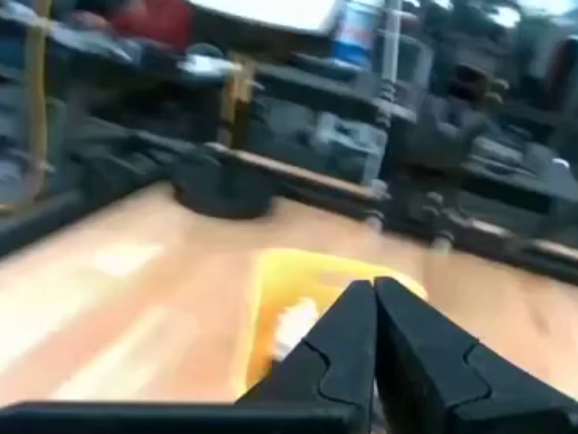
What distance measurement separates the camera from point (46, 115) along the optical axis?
2.354m

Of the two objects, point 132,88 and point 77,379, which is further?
point 132,88

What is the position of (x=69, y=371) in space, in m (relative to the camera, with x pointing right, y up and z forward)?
(-0.155, -0.110, 0.371)

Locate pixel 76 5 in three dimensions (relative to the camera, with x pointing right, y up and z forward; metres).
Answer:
(-1.078, 1.076, 2.653)

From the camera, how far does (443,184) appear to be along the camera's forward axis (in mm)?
744

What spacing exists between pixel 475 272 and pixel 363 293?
0.651 metres

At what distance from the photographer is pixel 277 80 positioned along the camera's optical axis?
3.689 ft

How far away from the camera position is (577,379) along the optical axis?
496 mm

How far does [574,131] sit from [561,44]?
43.4cm

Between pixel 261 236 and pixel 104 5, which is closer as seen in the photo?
pixel 261 236

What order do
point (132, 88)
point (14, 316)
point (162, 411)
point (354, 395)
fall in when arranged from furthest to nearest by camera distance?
point (132, 88), point (14, 316), point (354, 395), point (162, 411)

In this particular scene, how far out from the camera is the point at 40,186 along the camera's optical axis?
2486 millimetres

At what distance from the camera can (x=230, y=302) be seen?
19.63 inches

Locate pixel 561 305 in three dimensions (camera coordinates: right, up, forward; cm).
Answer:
(36.6, -11.9, 65.5)

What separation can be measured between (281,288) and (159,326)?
110 millimetres

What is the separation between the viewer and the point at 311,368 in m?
0.066

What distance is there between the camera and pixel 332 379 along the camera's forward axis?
0.063 meters

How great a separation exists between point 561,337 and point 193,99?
1.871 m

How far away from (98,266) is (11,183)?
2.223 metres

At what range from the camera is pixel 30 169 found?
260.4 cm

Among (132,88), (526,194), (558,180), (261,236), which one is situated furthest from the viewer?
(132,88)

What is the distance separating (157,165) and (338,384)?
2.356 ft

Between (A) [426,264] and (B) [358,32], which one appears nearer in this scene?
(A) [426,264]
